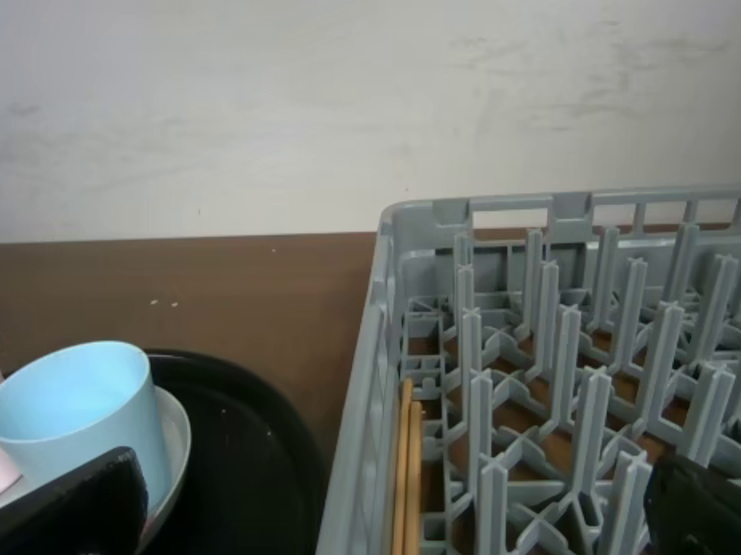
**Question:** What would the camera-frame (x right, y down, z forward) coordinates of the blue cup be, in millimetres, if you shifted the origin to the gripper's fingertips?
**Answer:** [-174, 33, 188]

